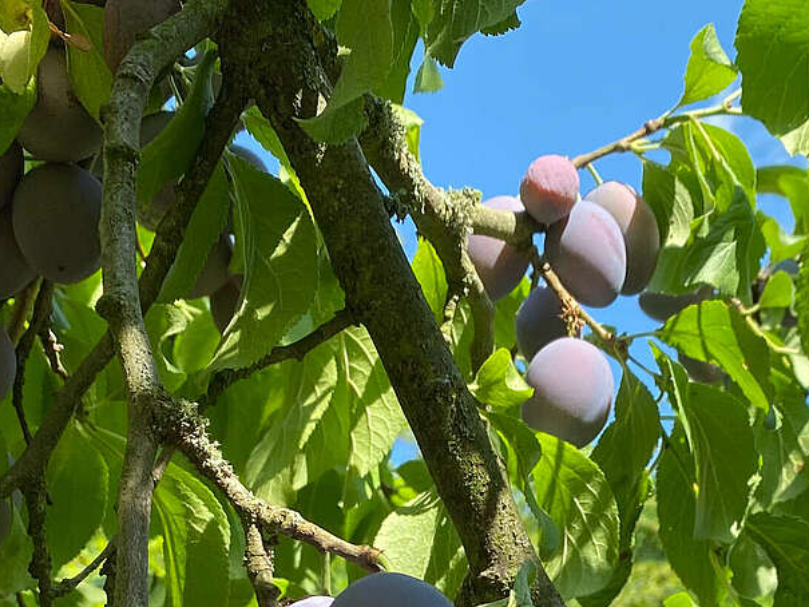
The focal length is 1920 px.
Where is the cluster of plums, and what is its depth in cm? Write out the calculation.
Location: (591, 274)
Edges: (566, 157), (581, 444)
Apparent span = √((581 - 566)² + (444 - 157)²) = 287 px
Physical span ≈ 10.8 cm
Distance = focal length · physical span / apparent span = 1920 · 10.8 / 287 = 72.3 cm
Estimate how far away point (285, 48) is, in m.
0.55
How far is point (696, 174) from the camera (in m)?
0.79
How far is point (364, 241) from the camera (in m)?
0.57
